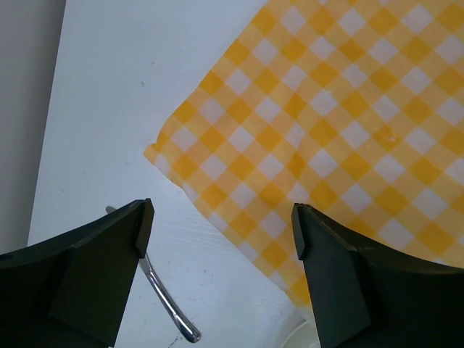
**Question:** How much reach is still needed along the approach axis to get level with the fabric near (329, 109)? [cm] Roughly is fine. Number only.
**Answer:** 20

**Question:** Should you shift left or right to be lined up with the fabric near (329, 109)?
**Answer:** right

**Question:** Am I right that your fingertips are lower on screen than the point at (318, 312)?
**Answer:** no

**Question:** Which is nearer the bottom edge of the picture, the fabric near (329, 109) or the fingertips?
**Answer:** the fingertips

